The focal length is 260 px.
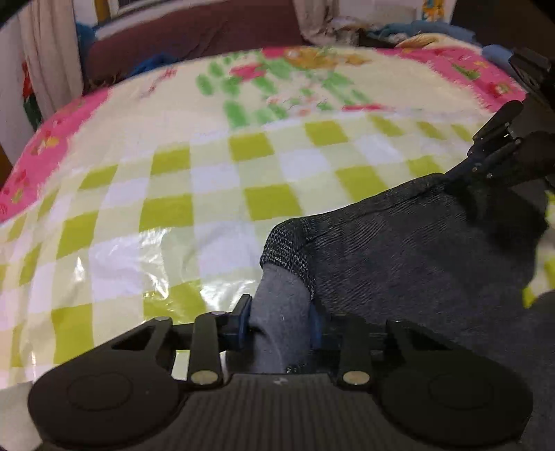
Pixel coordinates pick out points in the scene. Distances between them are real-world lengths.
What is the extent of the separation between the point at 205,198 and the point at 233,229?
2.30 inches

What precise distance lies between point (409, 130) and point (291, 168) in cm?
23.5

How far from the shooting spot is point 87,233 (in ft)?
0.718

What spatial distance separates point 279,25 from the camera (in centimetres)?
134.8

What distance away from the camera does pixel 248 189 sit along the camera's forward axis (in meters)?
0.278

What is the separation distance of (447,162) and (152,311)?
0.415m

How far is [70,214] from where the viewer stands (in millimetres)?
235

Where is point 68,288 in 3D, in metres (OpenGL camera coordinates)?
(-0.205, -0.046, -0.186)

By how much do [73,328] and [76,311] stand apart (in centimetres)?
1.7

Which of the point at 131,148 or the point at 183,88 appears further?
the point at 183,88

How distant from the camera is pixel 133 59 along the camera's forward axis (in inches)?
48.48

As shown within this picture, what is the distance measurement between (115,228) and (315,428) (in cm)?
25.6

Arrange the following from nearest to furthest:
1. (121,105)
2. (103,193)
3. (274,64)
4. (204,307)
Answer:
(204,307) → (103,193) → (121,105) → (274,64)

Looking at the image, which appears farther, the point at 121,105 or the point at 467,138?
the point at 121,105

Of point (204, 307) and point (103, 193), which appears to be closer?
point (204, 307)

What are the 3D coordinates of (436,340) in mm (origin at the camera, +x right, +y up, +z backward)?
(56, -35, -75)

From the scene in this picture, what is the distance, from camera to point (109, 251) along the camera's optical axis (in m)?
0.209

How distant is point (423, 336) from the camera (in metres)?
0.079

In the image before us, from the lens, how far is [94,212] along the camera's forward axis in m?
0.238

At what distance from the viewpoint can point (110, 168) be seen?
30.6 cm

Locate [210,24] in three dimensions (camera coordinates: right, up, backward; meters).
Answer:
(-0.474, 1.473, -1.245)

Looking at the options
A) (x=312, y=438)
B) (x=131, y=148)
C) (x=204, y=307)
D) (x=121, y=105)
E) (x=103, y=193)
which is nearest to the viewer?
(x=312, y=438)

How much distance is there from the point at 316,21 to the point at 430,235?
6.401 ft
